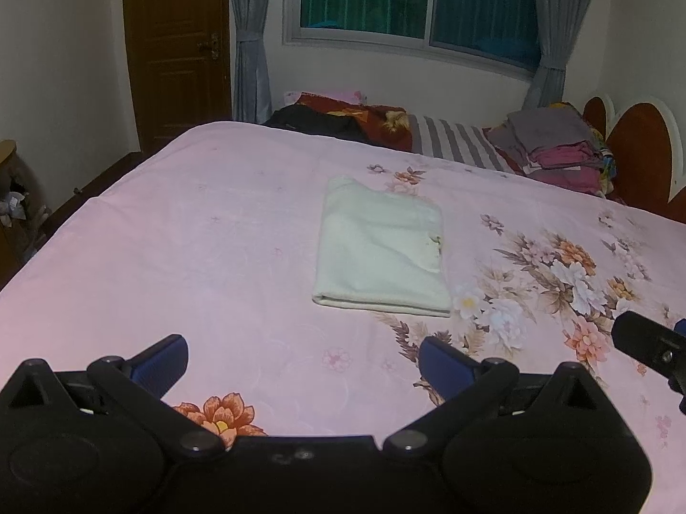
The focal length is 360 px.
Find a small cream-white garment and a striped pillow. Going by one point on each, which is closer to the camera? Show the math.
Small cream-white garment: pixel (382, 247), depth ~ 48.7 cm
Striped pillow: pixel (457, 140), depth ~ 173.9 cm
Depths: 48.7 < 173.9
Closer: small cream-white garment
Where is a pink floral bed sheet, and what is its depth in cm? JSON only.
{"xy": [198, 236], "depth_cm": 53.1}
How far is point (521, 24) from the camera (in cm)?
156.3
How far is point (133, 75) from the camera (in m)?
2.14
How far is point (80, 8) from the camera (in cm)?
155.4
